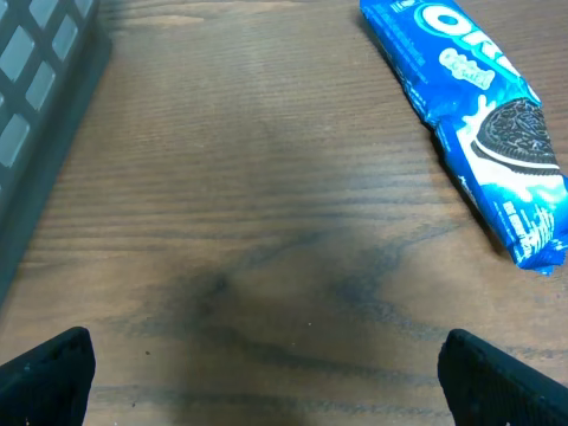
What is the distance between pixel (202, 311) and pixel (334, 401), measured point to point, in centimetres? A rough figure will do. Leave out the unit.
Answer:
8
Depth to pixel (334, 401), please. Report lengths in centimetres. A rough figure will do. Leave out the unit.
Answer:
17
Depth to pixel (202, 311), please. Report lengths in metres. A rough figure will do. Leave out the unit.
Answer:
0.19
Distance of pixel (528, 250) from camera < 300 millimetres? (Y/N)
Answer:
Y
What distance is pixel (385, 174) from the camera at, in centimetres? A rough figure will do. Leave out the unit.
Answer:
22
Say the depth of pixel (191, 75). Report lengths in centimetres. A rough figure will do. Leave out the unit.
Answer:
26
